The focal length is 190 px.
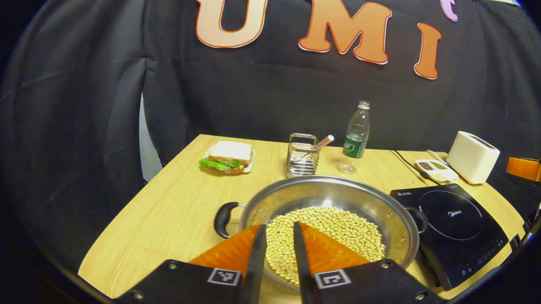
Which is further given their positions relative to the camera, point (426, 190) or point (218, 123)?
point (218, 123)

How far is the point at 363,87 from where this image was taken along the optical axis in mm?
661

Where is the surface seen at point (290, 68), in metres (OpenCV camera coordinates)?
(0.074, -0.361, 0.659)

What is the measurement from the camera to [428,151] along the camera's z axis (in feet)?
2.21

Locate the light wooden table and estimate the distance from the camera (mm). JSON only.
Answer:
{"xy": [159, 211], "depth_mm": 315}

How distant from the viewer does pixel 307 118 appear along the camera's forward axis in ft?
2.49

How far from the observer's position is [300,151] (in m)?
0.47

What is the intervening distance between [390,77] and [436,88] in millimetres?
289

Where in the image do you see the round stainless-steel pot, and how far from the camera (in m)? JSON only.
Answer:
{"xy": [328, 202], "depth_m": 0.370}

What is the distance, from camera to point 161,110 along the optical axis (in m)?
0.71

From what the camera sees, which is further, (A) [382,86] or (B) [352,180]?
(A) [382,86]

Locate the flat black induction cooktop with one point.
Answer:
[454,226]

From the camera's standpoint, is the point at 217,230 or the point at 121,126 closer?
the point at 217,230

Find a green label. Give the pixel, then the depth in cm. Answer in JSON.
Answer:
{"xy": [355, 139], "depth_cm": 49.4}

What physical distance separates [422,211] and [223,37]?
868 millimetres

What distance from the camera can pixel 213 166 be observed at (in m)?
0.45

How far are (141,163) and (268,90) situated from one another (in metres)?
0.68

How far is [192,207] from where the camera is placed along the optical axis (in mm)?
351

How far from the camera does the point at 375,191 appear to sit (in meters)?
0.34

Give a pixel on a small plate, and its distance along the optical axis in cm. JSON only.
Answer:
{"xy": [250, 164], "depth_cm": 52.7}

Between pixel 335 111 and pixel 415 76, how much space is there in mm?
429

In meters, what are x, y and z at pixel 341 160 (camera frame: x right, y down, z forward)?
(0.214, 0.033, 0.550)

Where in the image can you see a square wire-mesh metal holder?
(303, 155)
